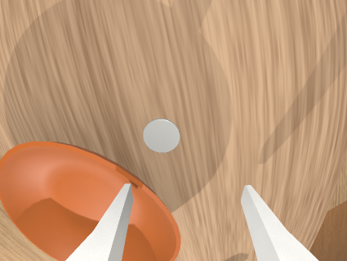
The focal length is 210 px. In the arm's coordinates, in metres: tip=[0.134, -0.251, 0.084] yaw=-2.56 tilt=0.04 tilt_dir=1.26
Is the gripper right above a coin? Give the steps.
Coin: at (161, 135)
Where the gripper would land: (187, 180)
Gap right in the picture: about -0.018 m
Gap up in the picture: about 0.036 m
Picture right, in the arm's axes = (cos(yaw), sin(yaw)) = (cos(-2.56), sin(-2.56)) = (-0.836, -0.549)
Picture up, in the arm's axes = (-sin(yaw), cos(yaw)) = (0.549, -0.836)
Move = gap right * picture right + gap up * picture up = -0.018 * (-0.836, -0.549) + 0.036 * (0.549, -0.836) = (0.035, -0.020) m
New position = tip + move = (0.134, -0.251) + (0.035, -0.020) = (0.169, -0.271) m
Length of the move = sqrt(0.035^2 + (-0.020)^2) = 0.040 m
Lined up (within 0.02 m)? 0.040 >= 0.02, so no
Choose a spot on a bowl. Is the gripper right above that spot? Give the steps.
Bowl: at (77, 201)
Where the gripper would land: (187, 180)
Gap right in the picture: about -0.090 m
Gap up in the picture: about -0.026 m
Picture right, in the arm's axes = (cos(yaw), sin(yaw)) = (cos(-2.56), sin(-2.56)) = (-0.836, -0.549)
Picture up, in the arm's axes = (-sin(yaw), cos(yaw)) = (0.549, -0.836)
Move = gap right * picture right + gap up * picture up = -0.090 * (-0.836, -0.549) + (-0.026) * (0.549, -0.836) = (0.061, 0.071) m
New position = tip + move = (0.134, -0.251) + (0.061, 0.071) = (0.195, -0.180) m
Length of the move = sqrt(0.061^2 + 0.071^2) = 0.094 m
Lined up (within 0.02 m)? 0.094 >= 0.02, so no
